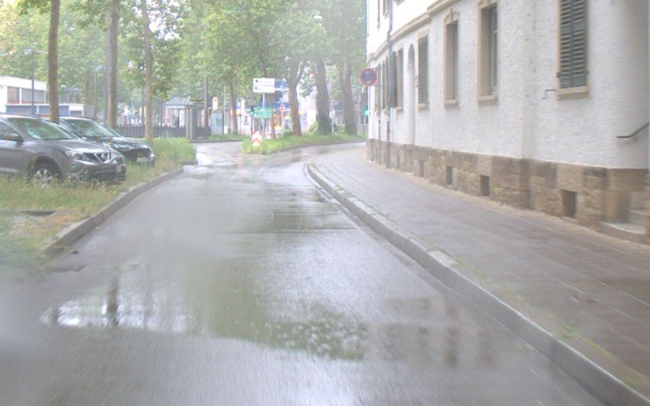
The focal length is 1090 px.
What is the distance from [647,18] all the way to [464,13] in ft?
26.5

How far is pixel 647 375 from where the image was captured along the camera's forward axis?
6584 millimetres

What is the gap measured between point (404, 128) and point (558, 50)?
47.5 feet

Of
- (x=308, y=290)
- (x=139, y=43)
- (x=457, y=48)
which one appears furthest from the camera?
(x=139, y=43)

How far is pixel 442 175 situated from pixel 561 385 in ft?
54.7

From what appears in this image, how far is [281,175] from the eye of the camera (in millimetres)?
68772

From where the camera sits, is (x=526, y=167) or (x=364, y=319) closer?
(x=364, y=319)

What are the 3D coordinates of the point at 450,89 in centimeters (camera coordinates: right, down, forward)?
(261, -228, 2284)

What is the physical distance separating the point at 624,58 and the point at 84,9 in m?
27.4

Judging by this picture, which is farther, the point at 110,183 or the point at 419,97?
the point at 419,97

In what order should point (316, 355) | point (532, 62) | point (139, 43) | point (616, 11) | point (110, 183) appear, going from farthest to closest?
point (139, 43)
point (110, 183)
point (532, 62)
point (616, 11)
point (316, 355)

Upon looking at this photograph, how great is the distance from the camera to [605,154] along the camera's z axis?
13.8 m

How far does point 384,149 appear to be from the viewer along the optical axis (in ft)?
118

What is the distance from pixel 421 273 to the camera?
1173cm

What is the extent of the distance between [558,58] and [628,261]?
5.48m

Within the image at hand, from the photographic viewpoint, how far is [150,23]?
46278 mm

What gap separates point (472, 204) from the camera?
18.4 m

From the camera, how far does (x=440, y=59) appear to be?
2388cm

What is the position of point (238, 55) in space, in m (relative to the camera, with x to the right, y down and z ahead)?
(-5.81, -9.37, 71.88)

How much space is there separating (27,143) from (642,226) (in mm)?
12733

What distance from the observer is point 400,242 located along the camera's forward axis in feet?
46.9

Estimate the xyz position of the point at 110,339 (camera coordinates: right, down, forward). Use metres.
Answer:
(-1.68, 1.02, 8.51)

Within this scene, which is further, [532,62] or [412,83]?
[412,83]
